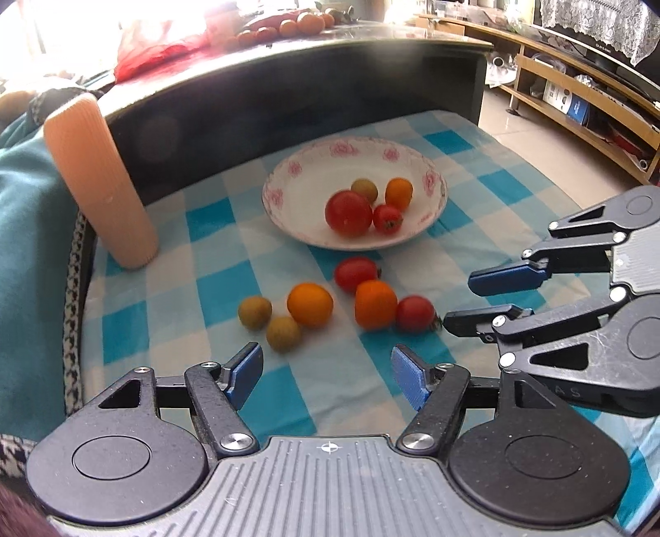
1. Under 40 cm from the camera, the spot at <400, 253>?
yes
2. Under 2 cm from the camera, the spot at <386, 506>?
no
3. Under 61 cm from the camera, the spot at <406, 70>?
yes
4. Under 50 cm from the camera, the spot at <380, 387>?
yes
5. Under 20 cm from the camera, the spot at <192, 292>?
no
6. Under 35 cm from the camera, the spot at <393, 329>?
yes
